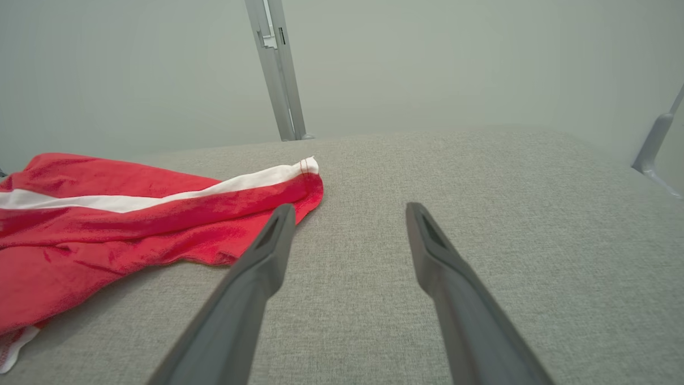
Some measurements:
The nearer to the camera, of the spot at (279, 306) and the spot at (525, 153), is the spot at (279, 306).
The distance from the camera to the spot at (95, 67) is 61.5 centimetres.
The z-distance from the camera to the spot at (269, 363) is 16.6 centimetres.
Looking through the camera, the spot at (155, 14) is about 55.9 centimetres away.
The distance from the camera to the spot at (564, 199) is 26.0 centimetres.
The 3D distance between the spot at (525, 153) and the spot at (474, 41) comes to 36.6 centimetres.
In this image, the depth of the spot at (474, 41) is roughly 57.2 centimetres.
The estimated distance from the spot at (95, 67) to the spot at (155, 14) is 20.6 centimetres.
